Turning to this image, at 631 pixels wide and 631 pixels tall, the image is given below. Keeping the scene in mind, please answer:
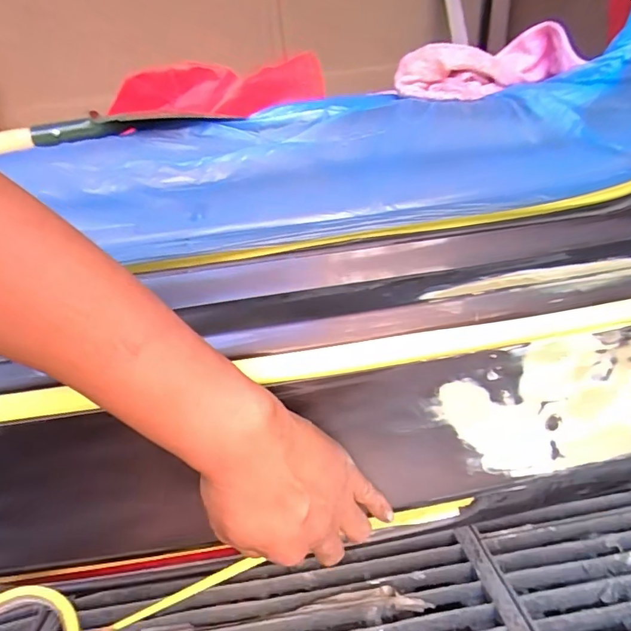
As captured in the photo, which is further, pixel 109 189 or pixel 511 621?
pixel 511 621

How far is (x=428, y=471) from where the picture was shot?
401 mm

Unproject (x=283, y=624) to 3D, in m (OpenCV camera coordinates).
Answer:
(-0.050, 0.482, 0.719)

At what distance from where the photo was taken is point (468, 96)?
0.615 metres

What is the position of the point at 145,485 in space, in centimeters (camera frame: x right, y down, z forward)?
(-13.7, 13.7, 37.3)

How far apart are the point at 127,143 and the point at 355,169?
0.294m

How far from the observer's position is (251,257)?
432mm

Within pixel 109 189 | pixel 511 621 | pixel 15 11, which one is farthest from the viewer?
pixel 15 11

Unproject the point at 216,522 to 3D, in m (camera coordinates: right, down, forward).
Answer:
(-0.067, 0.139, 0.311)

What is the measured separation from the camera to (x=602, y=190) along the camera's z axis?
1.487 feet

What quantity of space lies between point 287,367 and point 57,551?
0.804 feet

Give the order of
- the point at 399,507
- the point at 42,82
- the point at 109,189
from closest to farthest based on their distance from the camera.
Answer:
1. the point at 399,507
2. the point at 109,189
3. the point at 42,82

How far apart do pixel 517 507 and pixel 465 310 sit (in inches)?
8.39

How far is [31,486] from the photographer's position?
1.202 feet

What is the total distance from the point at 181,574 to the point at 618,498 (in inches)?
33.05

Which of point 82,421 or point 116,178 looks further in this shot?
point 116,178

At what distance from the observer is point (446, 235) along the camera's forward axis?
0.455 metres

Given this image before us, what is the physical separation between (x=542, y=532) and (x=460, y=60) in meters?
0.786

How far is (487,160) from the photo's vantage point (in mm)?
537

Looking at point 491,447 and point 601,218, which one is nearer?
point 491,447

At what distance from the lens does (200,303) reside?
41.8 cm

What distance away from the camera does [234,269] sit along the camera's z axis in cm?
43.1

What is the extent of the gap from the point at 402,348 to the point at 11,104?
1.211 m
